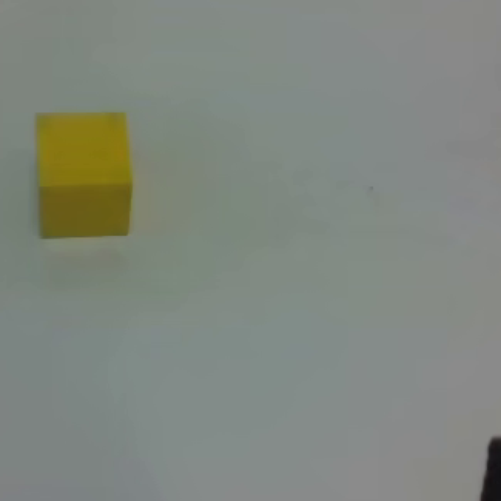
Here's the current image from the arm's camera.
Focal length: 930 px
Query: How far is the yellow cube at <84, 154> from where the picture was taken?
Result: 38 centimeters, roughly.
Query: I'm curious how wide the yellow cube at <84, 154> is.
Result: The yellow cube at <84, 154>: about 4 centimeters.
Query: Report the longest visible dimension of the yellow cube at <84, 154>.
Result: around 5 centimeters
